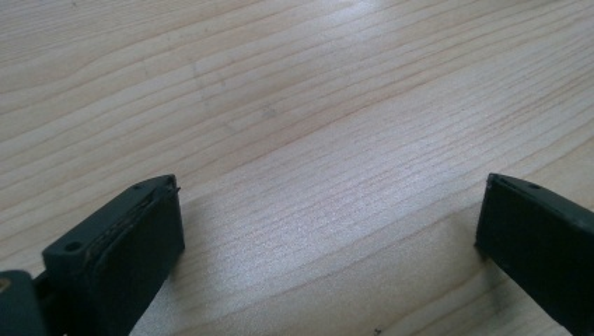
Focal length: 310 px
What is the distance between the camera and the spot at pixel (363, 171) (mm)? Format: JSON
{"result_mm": 107}

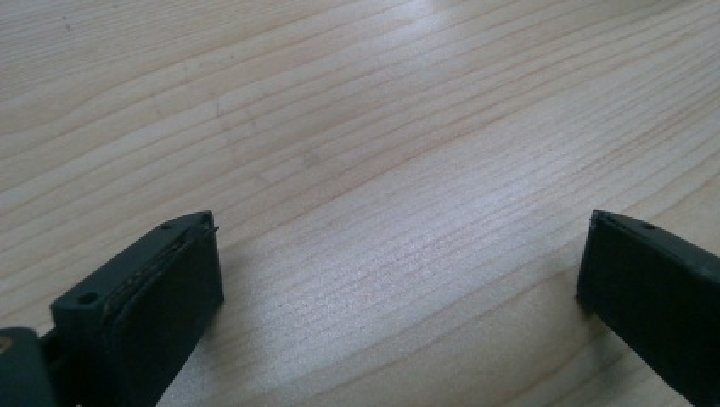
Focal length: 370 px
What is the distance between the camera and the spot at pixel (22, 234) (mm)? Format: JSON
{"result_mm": 105}

